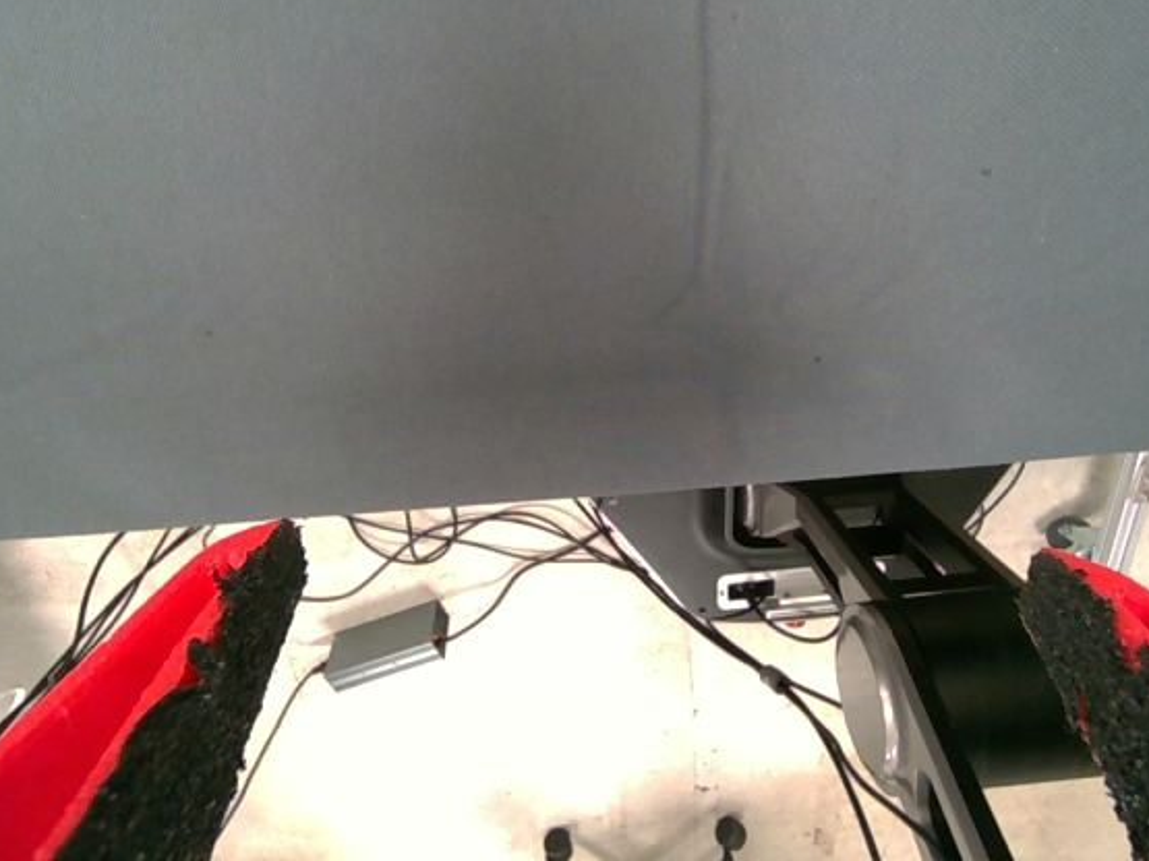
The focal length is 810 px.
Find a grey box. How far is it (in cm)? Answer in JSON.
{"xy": [377, 648], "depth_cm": 139.2}
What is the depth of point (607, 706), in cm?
154.7
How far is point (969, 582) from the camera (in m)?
0.588
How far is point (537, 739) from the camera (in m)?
1.580
